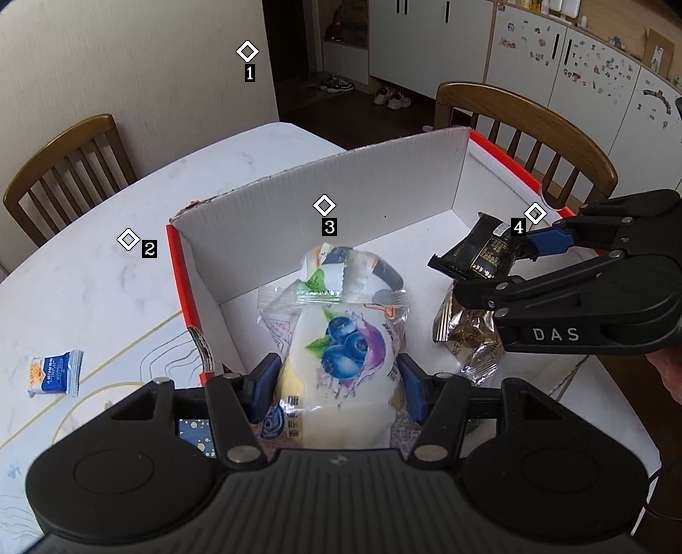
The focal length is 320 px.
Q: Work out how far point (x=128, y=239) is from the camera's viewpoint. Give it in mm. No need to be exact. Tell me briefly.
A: The depth is 349 mm.
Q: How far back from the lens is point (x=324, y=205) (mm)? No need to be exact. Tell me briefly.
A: It's about 260 mm away.
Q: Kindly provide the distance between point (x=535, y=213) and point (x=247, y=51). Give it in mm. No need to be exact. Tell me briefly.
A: Roughly 1122 mm.
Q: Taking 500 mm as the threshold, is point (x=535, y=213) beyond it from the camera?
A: no
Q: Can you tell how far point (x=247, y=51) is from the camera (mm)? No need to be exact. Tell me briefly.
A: Roughly 886 mm from the viewpoint.
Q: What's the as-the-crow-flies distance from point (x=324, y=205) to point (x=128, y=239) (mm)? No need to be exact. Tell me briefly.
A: approx 277 mm
